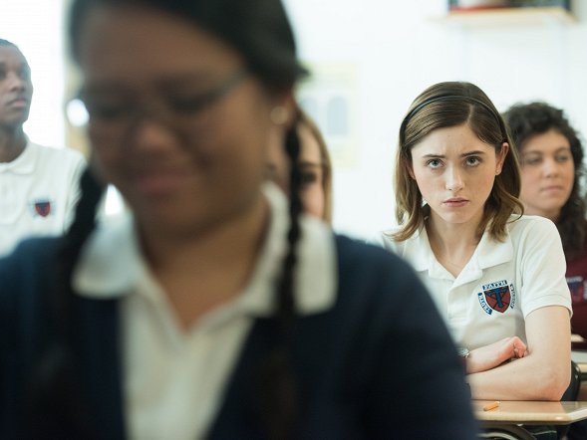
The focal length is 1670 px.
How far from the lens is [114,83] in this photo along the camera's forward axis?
4.66 feet

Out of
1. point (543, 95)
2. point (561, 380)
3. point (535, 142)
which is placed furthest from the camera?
point (543, 95)

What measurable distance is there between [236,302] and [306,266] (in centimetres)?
10

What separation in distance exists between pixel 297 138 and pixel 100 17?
31cm

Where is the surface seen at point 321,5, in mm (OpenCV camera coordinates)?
(192, -1480, 11521)

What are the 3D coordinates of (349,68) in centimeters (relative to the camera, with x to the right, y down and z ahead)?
(38, -104, 1144)

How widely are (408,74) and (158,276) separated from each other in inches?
381

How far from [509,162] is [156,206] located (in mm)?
4098

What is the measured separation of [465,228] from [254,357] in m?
3.77

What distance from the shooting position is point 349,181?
11541mm

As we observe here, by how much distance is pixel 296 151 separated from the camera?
1684 mm

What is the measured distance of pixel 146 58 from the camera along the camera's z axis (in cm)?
141

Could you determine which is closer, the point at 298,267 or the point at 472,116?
the point at 298,267

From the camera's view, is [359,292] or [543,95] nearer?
[359,292]

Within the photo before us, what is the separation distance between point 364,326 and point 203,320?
15 centimetres

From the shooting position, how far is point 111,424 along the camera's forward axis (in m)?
1.56

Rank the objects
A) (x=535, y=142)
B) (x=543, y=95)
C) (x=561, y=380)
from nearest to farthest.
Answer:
(x=561, y=380)
(x=535, y=142)
(x=543, y=95)

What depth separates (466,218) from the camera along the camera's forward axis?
517 cm

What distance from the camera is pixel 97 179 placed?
1612mm

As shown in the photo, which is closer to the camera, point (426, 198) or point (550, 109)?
point (426, 198)

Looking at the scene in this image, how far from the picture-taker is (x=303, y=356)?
1.56m

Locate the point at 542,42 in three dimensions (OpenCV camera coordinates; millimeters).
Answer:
(1571, -1122, 10543)

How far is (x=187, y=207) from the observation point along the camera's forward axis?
4.77 ft
